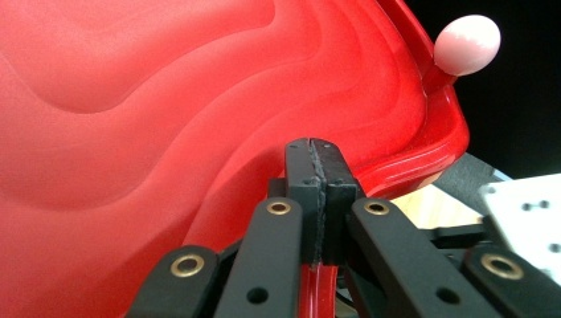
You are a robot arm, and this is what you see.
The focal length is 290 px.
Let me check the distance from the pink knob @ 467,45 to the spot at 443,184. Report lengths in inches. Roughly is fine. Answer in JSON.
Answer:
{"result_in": 55}
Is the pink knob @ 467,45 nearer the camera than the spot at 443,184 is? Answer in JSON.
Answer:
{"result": true}
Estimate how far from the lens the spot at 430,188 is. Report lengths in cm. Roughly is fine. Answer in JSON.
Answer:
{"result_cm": 55}
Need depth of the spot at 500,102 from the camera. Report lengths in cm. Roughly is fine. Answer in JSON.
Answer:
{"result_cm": 107}
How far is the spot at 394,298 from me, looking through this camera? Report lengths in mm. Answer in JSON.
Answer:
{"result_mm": 53}
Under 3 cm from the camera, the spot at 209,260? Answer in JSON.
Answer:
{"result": false}
